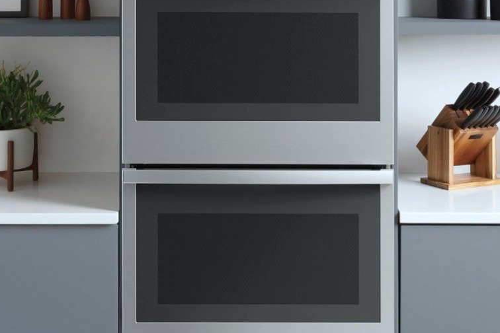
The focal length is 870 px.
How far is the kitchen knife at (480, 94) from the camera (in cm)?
252.7
